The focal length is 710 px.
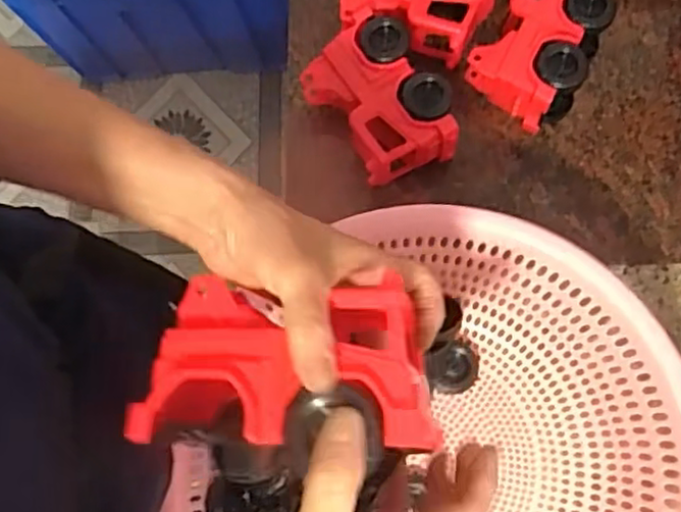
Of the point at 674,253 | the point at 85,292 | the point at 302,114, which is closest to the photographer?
the point at 85,292

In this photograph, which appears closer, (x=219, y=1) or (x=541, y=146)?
(x=541, y=146)

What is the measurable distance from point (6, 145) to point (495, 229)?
352 mm

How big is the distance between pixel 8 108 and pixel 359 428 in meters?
0.23

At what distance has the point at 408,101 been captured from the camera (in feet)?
2.14

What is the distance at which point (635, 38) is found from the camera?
0.74 metres

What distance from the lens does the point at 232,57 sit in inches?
53.80

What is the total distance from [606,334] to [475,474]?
10.20 inches

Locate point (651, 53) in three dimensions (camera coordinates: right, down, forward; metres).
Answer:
(0.332, -0.216, 0.733)

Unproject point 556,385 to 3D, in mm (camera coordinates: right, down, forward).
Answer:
(198, 118, 649)

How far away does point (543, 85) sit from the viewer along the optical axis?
64.1 centimetres

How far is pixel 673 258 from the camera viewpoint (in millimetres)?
682

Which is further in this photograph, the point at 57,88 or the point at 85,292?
the point at 85,292

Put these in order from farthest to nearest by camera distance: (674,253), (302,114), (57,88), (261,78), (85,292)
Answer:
1. (261,78)
2. (302,114)
3. (674,253)
4. (85,292)
5. (57,88)

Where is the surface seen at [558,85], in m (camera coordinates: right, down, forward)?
(0.200, -0.157, 0.640)

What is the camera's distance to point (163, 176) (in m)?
0.38

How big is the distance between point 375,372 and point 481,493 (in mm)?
84

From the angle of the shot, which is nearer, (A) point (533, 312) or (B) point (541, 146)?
(A) point (533, 312)

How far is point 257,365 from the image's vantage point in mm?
370

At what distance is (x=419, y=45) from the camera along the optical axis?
738mm

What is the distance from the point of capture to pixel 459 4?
0.68 meters

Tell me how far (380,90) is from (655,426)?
1.212ft

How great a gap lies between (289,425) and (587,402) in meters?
0.37
